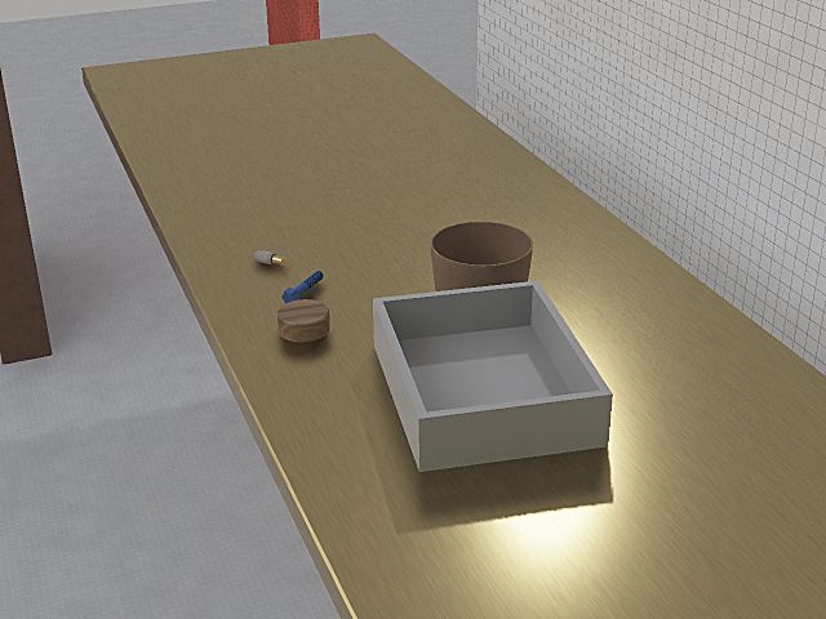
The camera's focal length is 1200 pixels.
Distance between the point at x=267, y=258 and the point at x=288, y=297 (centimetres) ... 9 centimeters
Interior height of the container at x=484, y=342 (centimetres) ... 4 centimeters
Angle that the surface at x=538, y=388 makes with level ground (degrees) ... 0 degrees
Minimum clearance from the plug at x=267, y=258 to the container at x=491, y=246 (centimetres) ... 17 centimeters
